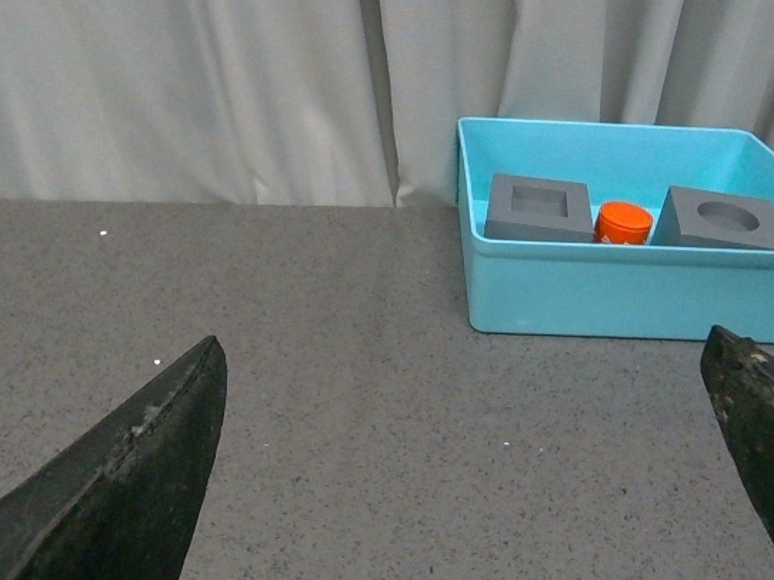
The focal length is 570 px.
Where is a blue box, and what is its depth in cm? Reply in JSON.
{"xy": [539, 287], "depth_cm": 45.3}
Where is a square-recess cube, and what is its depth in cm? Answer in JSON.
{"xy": [533, 209], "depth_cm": 51.4}
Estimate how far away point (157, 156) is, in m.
0.623
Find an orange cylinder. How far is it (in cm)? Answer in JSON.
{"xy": [624, 223], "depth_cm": 49.7}
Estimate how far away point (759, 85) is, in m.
0.608
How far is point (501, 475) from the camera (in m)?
0.378
